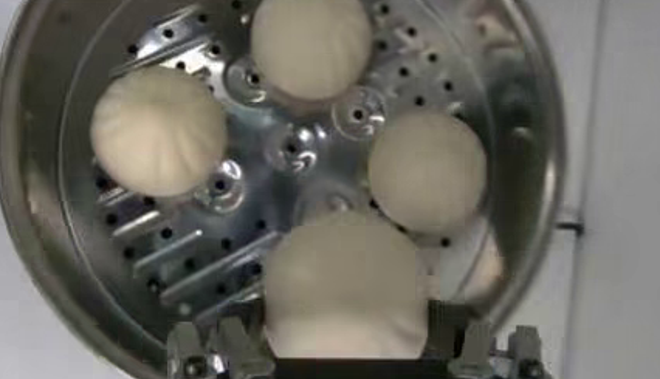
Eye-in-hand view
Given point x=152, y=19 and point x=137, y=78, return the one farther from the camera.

Point x=152, y=19.

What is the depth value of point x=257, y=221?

Around 32.6 centimeters.

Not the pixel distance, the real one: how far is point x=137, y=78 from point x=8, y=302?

Around 26.7 centimeters.

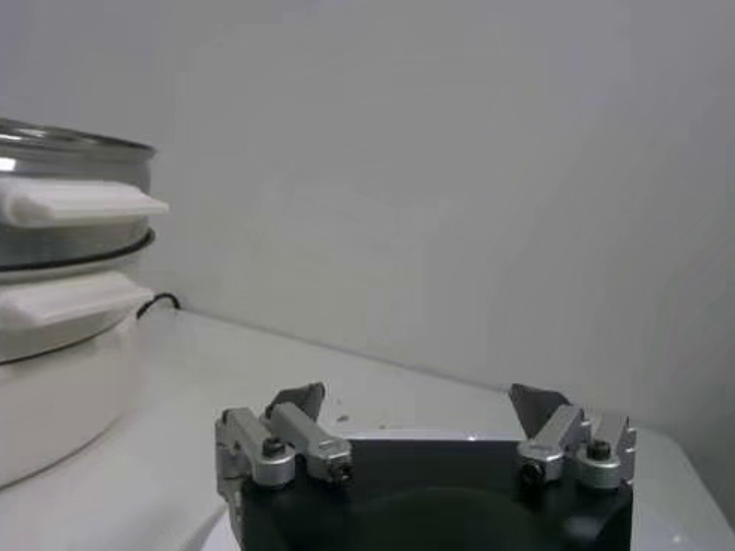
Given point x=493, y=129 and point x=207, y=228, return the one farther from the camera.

Point x=207, y=228.

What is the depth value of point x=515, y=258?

Around 53.9 centimeters.

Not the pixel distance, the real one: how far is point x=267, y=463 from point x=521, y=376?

Around 47.4 centimeters.

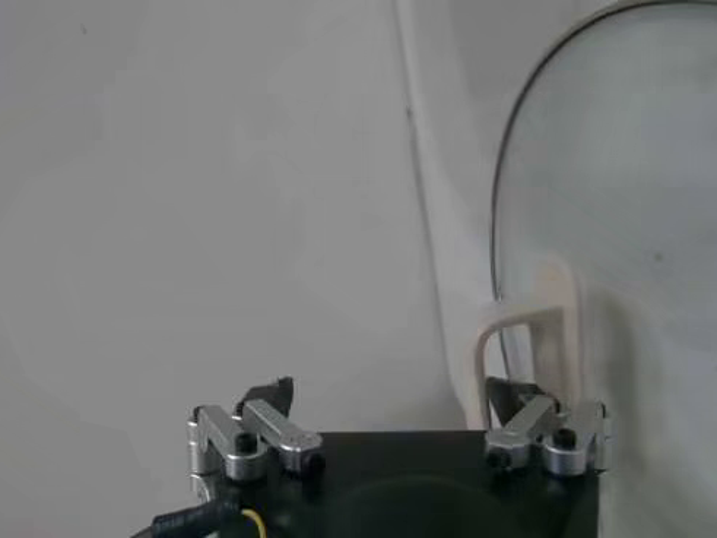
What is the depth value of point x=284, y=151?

Around 53.0 centimeters.

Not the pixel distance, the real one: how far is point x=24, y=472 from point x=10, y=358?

Around 15.0 centimeters.

